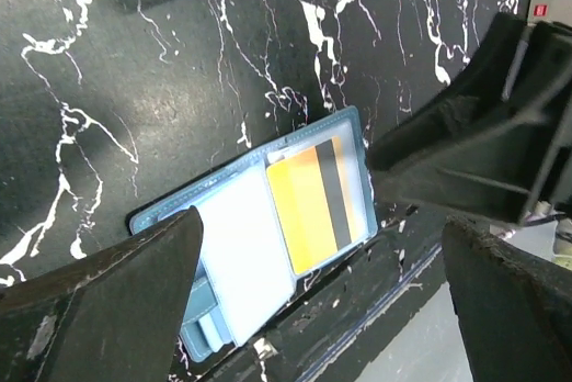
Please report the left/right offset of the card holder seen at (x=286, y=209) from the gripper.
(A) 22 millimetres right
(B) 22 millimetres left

B

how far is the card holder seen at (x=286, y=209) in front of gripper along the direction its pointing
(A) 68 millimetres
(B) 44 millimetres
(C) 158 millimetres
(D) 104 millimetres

A

